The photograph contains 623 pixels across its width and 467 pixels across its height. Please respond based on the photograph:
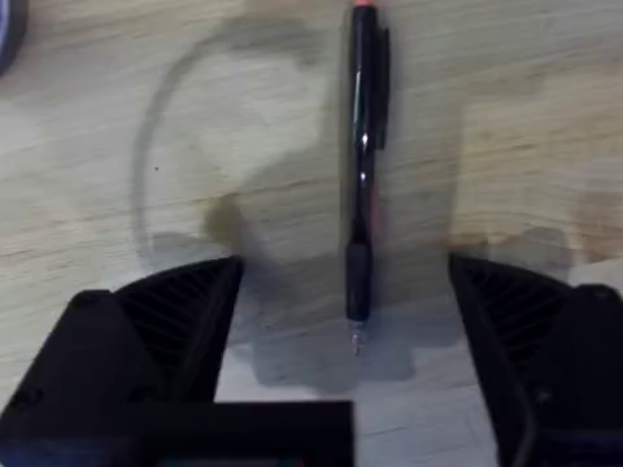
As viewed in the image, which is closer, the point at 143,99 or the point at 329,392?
the point at 143,99

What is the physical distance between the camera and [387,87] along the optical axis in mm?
187

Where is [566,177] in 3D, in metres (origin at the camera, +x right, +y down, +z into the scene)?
(0.107, -0.024, 0.194)

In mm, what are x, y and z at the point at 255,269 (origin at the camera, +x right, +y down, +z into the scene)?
(-25, 16, 211)

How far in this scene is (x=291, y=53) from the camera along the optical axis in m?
0.190

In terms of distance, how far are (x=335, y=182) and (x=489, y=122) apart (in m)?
0.068

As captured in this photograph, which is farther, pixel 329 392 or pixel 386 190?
pixel 329 392

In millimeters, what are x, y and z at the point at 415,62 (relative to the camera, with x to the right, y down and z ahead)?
(42, -69, 188)

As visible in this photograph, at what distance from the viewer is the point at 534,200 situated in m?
0.197

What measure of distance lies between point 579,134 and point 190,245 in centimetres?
17.1

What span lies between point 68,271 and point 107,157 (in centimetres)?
5.5

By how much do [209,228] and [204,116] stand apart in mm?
48

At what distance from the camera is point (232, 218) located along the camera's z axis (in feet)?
0.679

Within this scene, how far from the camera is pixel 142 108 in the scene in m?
0.199

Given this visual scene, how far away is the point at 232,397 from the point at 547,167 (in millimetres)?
174

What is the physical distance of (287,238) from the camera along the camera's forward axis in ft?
0.680

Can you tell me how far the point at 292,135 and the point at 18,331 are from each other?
6.09 inches

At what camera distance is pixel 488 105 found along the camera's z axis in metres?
0.190

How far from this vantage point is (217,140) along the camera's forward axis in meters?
0.200

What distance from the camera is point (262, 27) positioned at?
189mm

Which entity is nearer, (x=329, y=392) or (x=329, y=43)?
(x=329, y=43)
